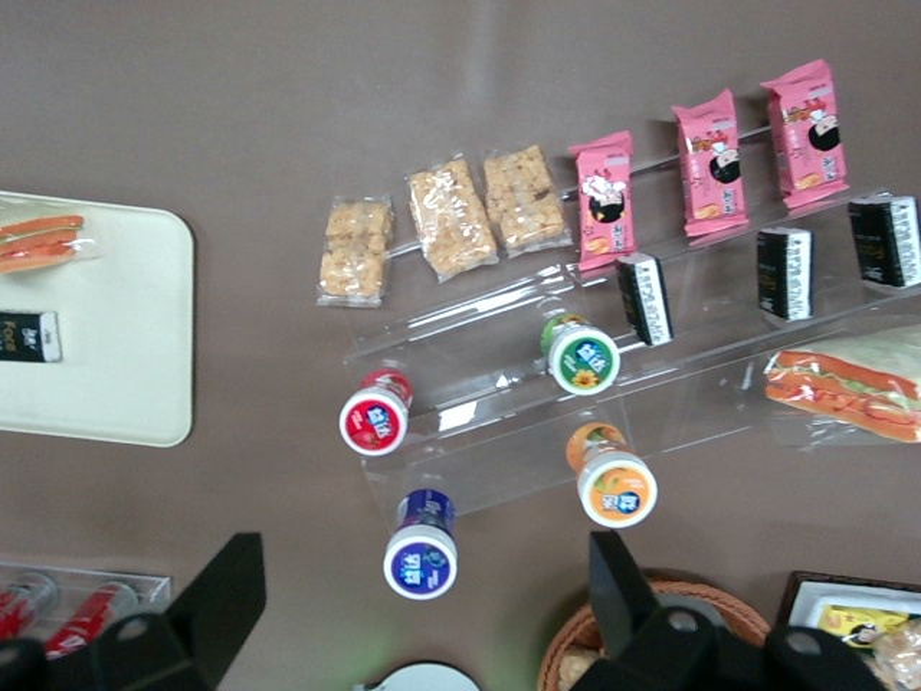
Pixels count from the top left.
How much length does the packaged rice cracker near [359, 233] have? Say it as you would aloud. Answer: eleven centimetres
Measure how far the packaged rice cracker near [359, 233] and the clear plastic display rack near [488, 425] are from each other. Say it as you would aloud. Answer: twenty-five centimetres
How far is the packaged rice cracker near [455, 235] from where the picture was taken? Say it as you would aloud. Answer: fifty-five centimetres
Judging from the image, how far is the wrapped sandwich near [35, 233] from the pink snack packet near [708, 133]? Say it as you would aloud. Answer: sixty-five centimetres
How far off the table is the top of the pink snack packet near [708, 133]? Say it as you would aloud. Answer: seven centimetres
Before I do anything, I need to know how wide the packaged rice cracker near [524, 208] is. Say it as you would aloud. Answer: seven centimetres
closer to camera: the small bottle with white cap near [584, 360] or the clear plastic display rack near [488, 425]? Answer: the small bottle with white cap
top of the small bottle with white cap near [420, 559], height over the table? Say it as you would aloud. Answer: twenty-three centimetres
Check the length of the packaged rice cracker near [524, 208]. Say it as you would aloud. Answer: ten centimetres
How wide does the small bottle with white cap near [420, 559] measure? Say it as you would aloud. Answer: five centimetres
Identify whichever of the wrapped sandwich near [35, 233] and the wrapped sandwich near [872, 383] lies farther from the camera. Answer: the wrapped sandwich near [35, 233]
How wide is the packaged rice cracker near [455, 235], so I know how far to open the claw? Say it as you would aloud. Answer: seven centimetres
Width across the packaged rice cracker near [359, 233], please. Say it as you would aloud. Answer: six centimetres
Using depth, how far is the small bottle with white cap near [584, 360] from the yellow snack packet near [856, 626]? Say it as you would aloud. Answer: fifty-three centimetres
